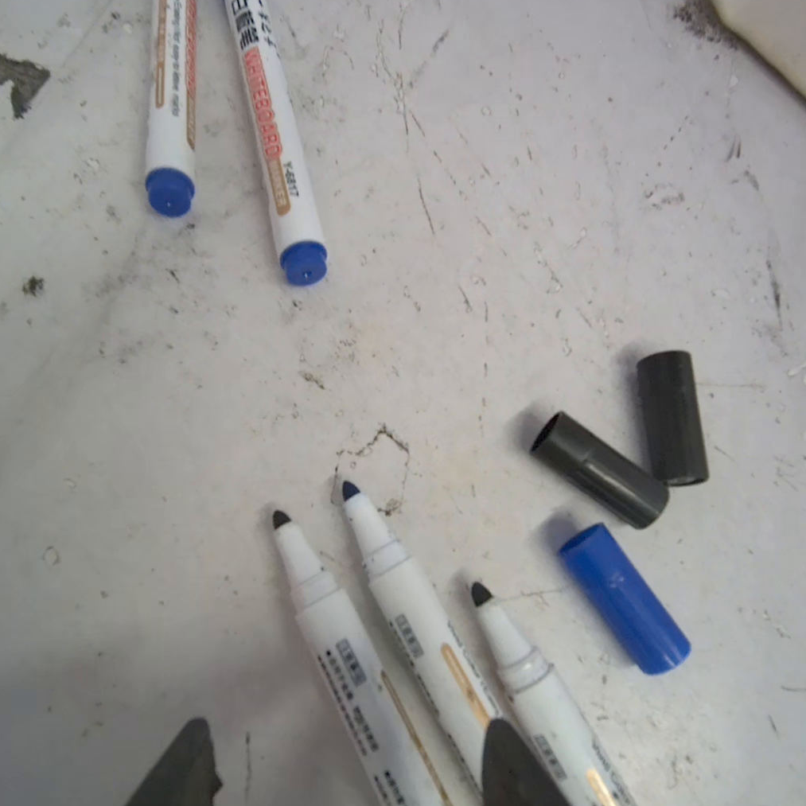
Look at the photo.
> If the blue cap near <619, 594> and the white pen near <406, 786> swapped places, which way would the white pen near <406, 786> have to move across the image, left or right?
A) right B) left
A
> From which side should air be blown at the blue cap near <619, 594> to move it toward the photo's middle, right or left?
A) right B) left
A
